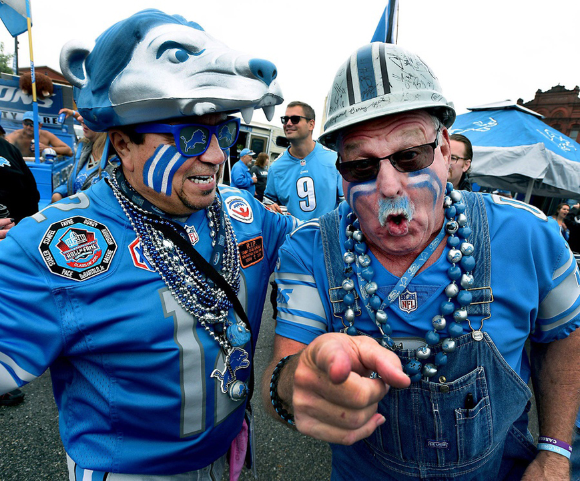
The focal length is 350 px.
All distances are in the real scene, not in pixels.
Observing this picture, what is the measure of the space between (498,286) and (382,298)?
375 mm

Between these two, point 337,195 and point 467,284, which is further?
point 337,195

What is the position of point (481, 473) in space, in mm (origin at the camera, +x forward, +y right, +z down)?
(1239, 670, 814)

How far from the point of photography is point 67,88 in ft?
31.3

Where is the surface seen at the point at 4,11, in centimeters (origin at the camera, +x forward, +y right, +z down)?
(505, -407, -327)

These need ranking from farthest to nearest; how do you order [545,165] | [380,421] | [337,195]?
[545,165] > [337,195] > [380,421]

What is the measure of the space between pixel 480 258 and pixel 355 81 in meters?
0.72

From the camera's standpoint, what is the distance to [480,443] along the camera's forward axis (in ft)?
3.83

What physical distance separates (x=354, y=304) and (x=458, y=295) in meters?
0.34

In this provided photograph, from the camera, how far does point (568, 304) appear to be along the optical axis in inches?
47.4

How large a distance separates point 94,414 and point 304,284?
840 mm

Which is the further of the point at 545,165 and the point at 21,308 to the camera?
the point at 545,165

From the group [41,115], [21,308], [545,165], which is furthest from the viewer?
[41,115]

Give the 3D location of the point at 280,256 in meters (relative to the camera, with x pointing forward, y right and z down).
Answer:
(1.42, -0.04, 0.06)

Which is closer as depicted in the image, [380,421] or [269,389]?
[380,421]

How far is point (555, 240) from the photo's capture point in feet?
3.89

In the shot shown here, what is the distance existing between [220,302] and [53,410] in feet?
8.11

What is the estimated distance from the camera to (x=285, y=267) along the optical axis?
4.49 feet

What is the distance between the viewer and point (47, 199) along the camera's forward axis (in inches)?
259

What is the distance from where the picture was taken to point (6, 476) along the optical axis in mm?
2252

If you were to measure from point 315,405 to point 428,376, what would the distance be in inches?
22.7

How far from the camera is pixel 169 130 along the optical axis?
1.22 metres

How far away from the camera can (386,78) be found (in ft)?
3.71
